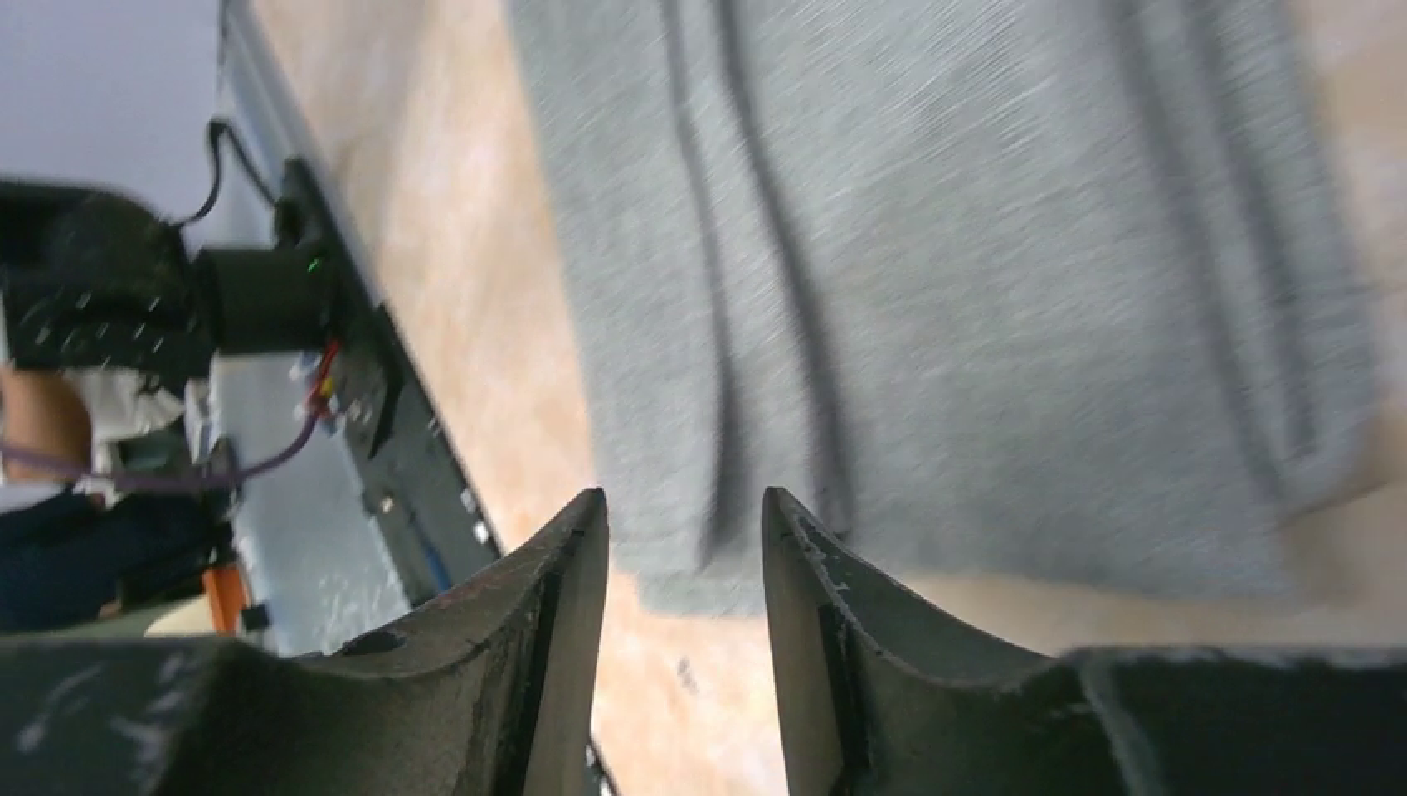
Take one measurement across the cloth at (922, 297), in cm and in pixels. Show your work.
Actual span ≈ 19.7 cm
Edge pixels: (573, 308), (1359, 284)
Span in the image = √((1359 - 573)² + (308 - 284)²) = 786 px
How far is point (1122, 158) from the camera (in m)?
0.118
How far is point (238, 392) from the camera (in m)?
0.706
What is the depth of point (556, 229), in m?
0.247
